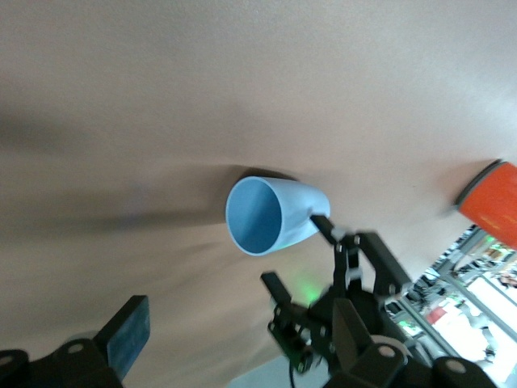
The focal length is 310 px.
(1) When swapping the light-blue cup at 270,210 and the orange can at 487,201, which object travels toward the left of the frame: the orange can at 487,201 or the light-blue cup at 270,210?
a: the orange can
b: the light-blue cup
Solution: a
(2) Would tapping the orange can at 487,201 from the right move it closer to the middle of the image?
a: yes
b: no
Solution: a
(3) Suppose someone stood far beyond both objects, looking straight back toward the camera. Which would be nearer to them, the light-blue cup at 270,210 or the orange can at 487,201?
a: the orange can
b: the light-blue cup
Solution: a
